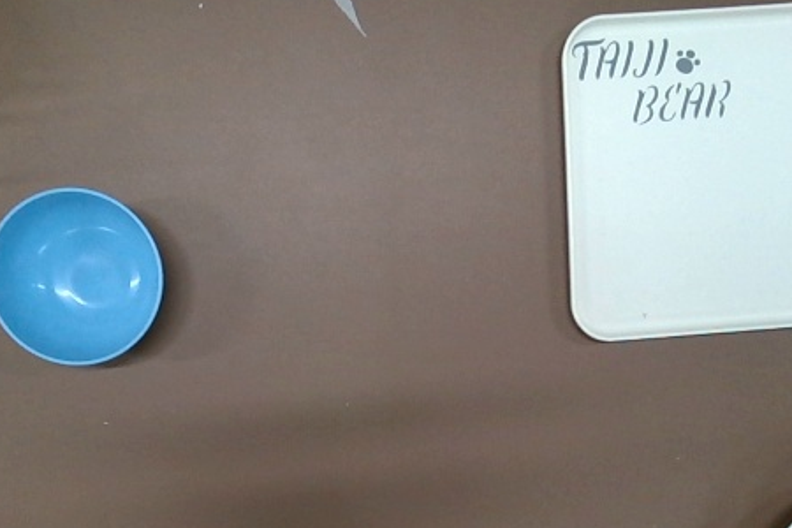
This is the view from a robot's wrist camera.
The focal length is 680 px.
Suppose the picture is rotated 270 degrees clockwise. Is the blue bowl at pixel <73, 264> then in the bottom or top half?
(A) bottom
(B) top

A

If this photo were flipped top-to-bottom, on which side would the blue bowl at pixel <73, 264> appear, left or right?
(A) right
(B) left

B

